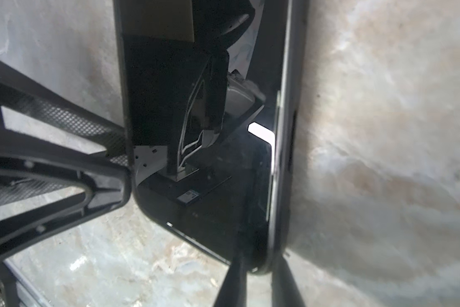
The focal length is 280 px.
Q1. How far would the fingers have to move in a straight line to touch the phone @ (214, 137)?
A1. Roughly 1.8 inches.

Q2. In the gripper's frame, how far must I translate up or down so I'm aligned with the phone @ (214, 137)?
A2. Up: 1.3 inches.

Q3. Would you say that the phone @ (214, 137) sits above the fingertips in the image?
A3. Yes.

